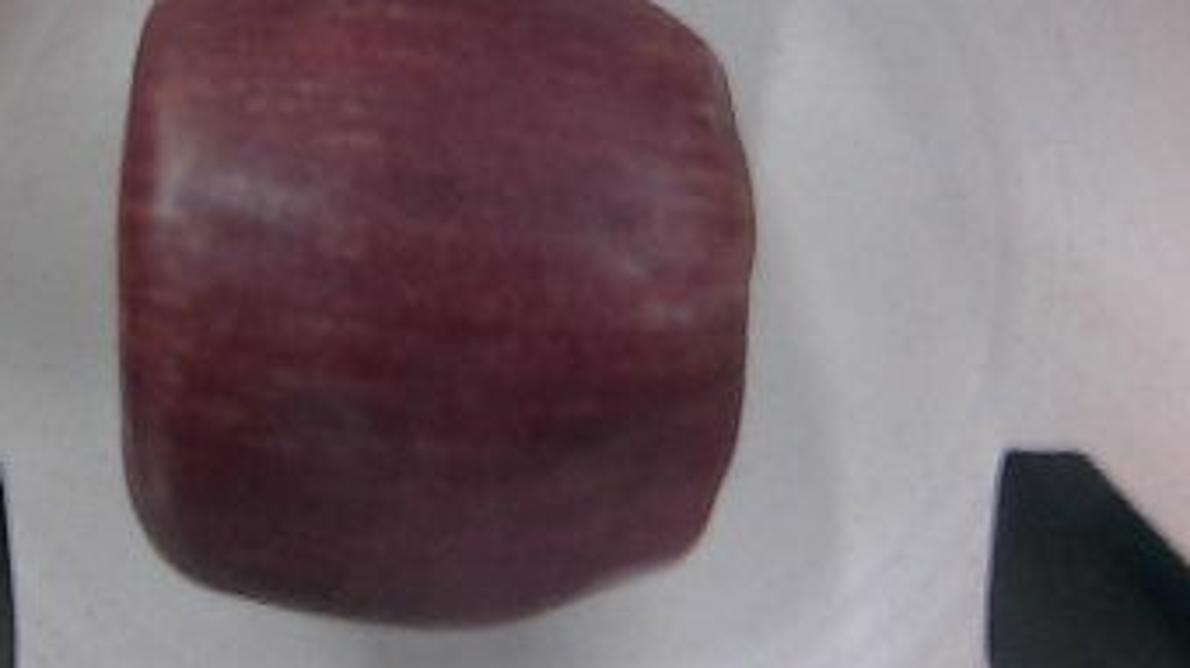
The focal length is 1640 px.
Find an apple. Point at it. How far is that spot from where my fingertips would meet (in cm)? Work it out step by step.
Where the fingertips would meet: at (496, 502), depth ≈ 15.9 cm
Apple: at (439, 197), depth ≈ 15.3 cm
Ahead = object depth - fingertip depth = 15.3 - 15.9 = -0.6 cm
Right of the fingertips ≈ -0.6 cm
Down from the fingertips ≈ -3.0 cm
Straight-line distance = √(ahead² + right² + down²) = √((-0.6)² + (-0.6)² + (-3.0)²) = 3.1 cm
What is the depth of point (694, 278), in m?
0.157
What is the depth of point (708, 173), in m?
0.161
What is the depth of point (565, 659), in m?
0.246
